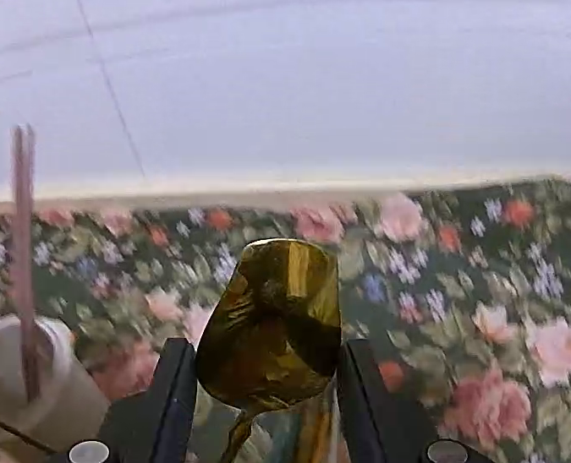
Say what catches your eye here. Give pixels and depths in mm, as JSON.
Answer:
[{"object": "gold-coloured metal spoon", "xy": [271, 329], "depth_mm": 117}]

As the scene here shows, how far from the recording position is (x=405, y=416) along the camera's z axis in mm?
90

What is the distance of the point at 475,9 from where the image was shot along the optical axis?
0.32 metres

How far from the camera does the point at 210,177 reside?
1.519ft

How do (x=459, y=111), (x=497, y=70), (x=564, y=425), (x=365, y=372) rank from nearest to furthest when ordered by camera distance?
(x=365, y=372) → (x=564, y=425) → (x=497, y=70) → (x=459, y=111)

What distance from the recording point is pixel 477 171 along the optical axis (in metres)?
0.41

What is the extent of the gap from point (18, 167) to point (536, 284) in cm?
38.2

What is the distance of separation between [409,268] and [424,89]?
14.2 centimetres

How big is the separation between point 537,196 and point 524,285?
71 mm

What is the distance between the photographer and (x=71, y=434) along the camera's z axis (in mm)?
291

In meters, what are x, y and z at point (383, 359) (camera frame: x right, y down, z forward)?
(0.070, 0.091, 0.361)

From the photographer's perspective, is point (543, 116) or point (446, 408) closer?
point (446, 408)

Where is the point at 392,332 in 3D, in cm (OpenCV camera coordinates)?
(7.9, 7.5, 37.7)

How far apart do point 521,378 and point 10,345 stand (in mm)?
352

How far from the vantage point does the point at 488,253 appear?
0.40 metres

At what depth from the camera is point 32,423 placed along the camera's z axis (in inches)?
10.09

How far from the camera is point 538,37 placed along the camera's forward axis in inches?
12.97

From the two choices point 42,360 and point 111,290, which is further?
point 111,290
